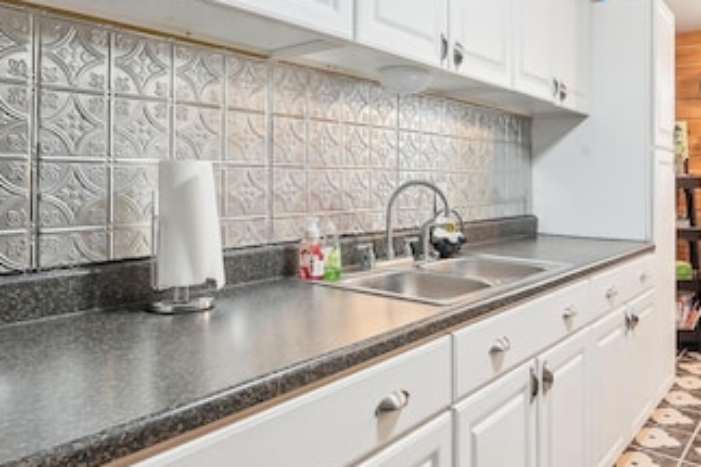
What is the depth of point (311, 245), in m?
1.586
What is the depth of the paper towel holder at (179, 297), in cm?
120.5
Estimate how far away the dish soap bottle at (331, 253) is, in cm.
161.6
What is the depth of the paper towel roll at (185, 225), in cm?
115.2
